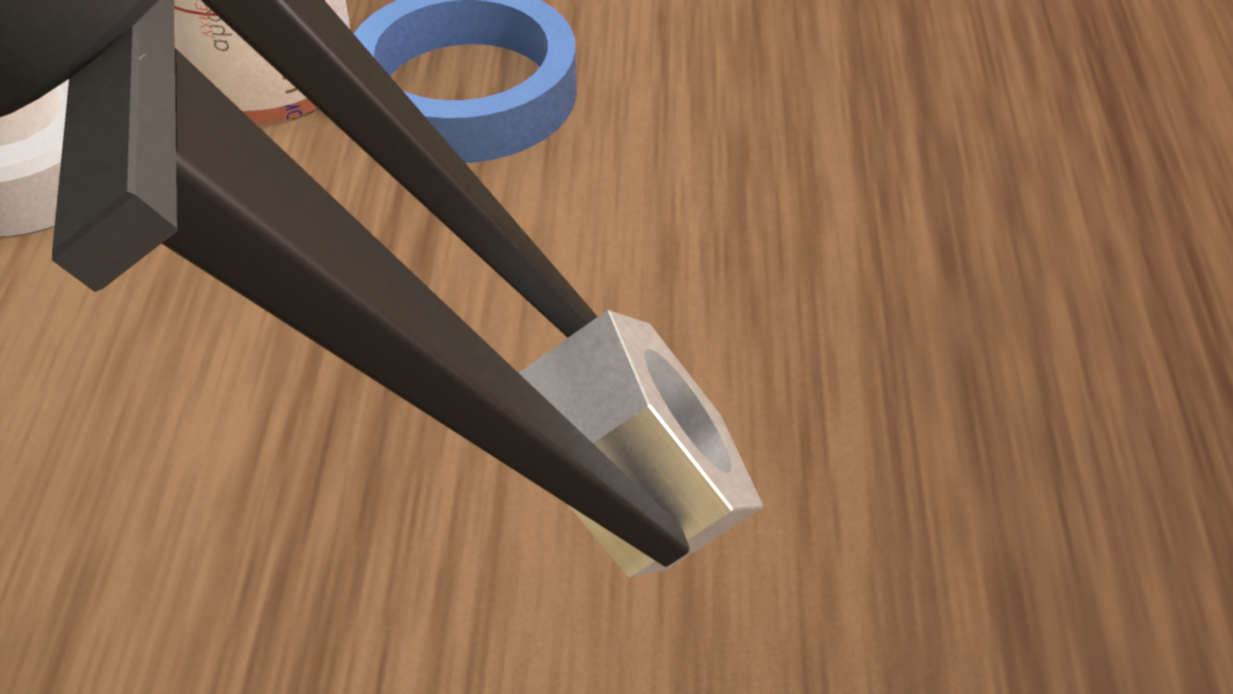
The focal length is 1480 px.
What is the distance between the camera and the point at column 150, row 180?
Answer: around 136 millimetres
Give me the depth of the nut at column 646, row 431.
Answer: around 228 millimetres
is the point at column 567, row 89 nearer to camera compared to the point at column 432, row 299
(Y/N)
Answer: N
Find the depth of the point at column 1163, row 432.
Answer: around 522 millimetres
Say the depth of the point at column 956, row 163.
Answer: around 627 millimetres
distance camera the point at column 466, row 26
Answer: around 684 millimetres
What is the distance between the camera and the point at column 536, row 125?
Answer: around 632 millimetres
